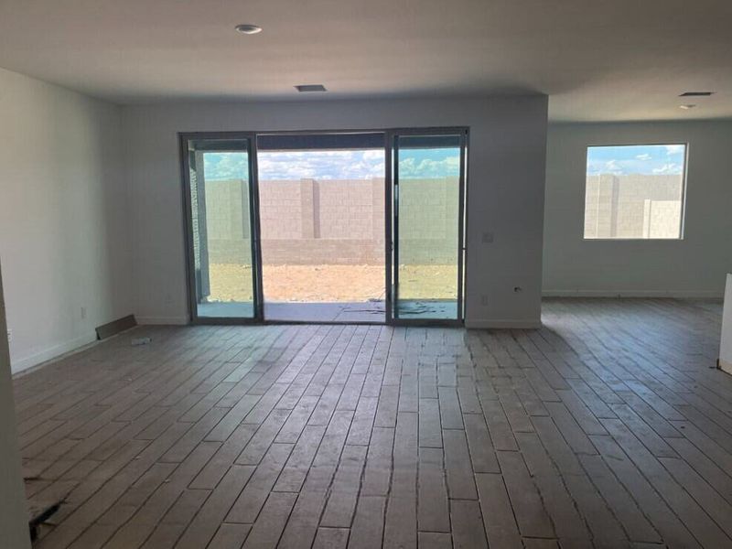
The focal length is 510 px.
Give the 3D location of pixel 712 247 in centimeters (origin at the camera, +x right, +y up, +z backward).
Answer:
(515, 40, -754)

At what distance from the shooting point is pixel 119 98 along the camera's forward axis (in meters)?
5.32

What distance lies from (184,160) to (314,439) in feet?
13.5

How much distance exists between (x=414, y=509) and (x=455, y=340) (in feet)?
9.98

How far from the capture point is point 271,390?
3.76 meters

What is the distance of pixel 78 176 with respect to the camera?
16.5 ft

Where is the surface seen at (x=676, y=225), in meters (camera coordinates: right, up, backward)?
(4.67, 0.74, -7.63)

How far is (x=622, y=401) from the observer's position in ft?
11.5

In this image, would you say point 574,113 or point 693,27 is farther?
point 574,113

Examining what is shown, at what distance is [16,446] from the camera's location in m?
1.34

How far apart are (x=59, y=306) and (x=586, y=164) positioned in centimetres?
707

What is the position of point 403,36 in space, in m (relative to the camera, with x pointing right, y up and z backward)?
(0.25, 1.58, -3.37)

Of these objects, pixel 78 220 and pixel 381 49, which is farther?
pixel 78 220

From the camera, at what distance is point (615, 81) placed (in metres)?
4.73

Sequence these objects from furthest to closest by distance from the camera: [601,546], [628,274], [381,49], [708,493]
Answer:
[628,274]
[381,49]
[708,493]
[601,546]

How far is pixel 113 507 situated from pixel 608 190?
298 inches

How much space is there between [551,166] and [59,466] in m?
7.10

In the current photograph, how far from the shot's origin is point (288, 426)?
123 inches

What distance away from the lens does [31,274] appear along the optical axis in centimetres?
443

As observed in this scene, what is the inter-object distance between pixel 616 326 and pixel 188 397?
15.4 ft

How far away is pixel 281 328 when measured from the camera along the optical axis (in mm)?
5824

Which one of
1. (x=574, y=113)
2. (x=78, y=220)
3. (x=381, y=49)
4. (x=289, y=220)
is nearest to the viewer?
(x=381, y=49)
